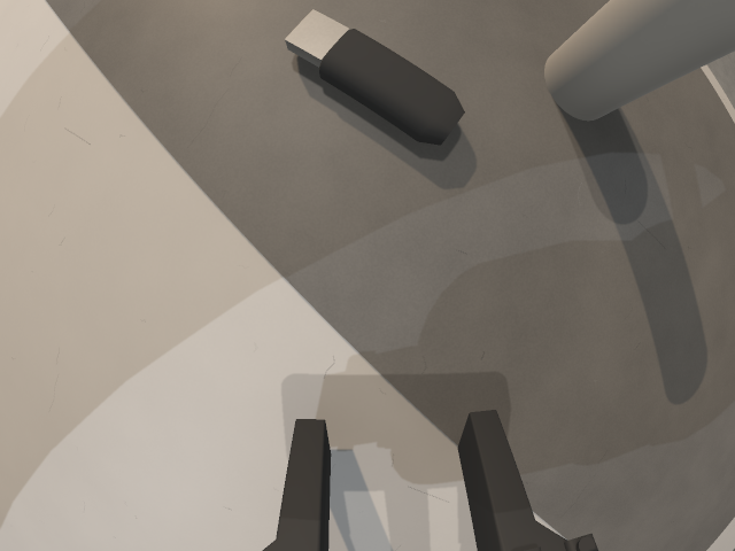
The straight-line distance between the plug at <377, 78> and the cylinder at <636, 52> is 7 cm.
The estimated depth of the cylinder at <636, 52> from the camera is 7 cm.
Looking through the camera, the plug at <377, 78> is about 9 cm away.
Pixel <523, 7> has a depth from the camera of 11 cm.
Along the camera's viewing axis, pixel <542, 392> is 12 cm out.
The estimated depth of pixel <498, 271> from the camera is 11 cm.
